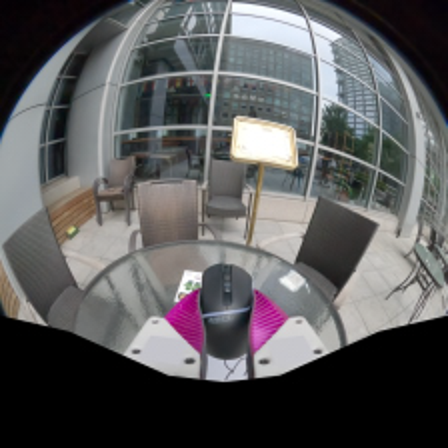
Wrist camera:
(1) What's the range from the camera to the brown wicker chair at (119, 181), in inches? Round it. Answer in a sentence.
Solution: From the lens, the brown wicker chair at (119, 181) is about 99 in away.
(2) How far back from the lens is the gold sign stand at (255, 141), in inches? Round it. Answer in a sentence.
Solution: In camera coordinates, the gold sign stand at (255, 141) has a depth of 39 in.
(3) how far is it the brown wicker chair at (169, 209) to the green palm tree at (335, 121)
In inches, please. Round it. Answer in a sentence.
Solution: The straight-line distance between the brown wicker chair at (169, 209) and the green palm tree at (335, 121) is 122 in.
